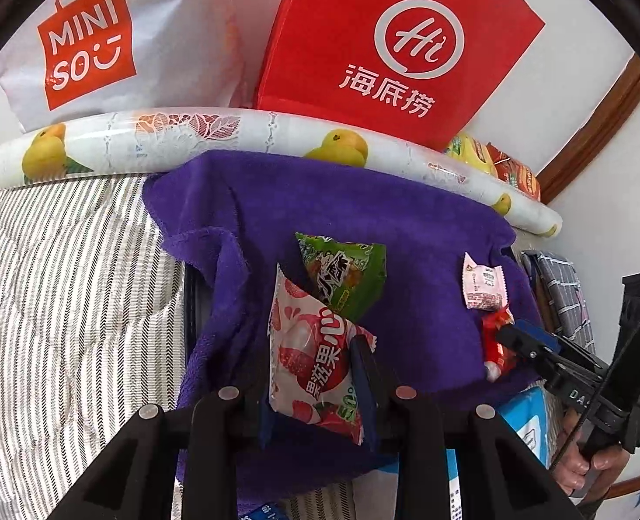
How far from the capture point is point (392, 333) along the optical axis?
18.3cm

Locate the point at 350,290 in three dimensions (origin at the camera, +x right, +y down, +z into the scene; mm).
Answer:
(15, 15, 135)

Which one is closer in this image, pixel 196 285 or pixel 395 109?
pixel 196 285

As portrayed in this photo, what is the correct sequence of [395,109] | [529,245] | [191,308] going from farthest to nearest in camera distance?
[529,245]
[395,109]
[191,308]

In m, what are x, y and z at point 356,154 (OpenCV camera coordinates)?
(0.029, -0.085, 0.203)

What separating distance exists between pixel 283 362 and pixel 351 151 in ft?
0.545

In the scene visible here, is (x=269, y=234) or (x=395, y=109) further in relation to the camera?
(x=395, y=109)

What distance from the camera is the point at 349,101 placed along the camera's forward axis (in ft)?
0.717

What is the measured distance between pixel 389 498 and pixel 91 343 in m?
0.184

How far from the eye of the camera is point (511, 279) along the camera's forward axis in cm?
24.8

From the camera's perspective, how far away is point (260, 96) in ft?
0.673

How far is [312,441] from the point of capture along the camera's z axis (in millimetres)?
120

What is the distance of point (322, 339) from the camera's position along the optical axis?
110mm

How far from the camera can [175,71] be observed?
14.0 cm

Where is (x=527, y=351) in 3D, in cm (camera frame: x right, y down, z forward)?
(16.1, 6.8, 15.2)

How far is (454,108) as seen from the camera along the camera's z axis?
0.738 ft

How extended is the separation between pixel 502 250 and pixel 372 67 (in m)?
0.243

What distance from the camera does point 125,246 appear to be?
150 mm

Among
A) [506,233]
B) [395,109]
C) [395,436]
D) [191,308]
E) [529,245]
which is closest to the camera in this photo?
[395,436]

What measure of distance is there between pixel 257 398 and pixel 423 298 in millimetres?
172

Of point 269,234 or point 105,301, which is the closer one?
point 105,301

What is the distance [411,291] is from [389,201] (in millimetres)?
81

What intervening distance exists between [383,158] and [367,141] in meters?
0.020
